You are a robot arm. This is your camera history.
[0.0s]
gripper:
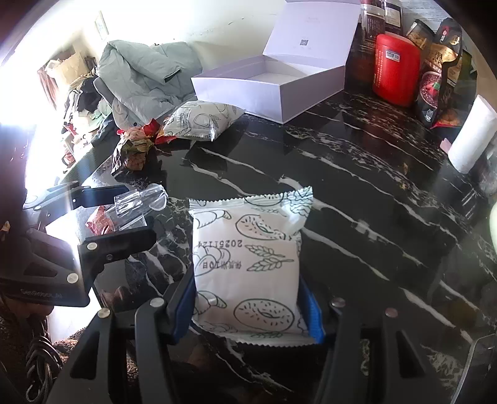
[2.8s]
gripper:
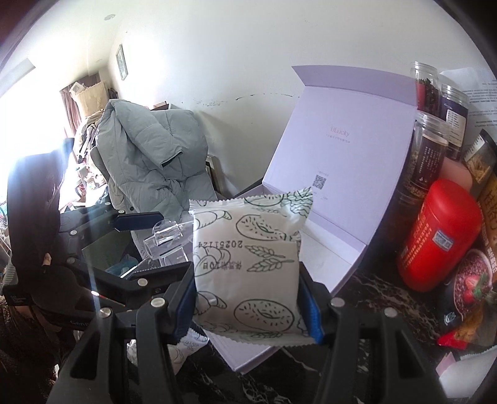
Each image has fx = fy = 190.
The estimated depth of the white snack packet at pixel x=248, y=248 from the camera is 9.5 centimetres.
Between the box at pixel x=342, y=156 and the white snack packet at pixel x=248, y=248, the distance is 23.9 centimetres.
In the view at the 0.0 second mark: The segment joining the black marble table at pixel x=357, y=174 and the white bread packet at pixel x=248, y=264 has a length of 15.6 centimetres.
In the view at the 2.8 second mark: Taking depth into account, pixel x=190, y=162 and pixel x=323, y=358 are 83.1 centimetres apart.
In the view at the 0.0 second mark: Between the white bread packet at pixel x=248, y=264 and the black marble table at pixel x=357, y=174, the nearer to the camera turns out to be the white bread packet.
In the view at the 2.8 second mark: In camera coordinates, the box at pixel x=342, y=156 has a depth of 25.3 centimetres.
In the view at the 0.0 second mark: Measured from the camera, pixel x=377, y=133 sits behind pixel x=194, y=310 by 12.0 centimetres.
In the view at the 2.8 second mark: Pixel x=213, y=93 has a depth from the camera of 63.7 centimetres.
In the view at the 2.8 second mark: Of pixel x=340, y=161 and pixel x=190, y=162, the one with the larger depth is pixel x=190, y=162.
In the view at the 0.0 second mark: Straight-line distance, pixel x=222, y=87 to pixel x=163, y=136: 12.7 centimetres.
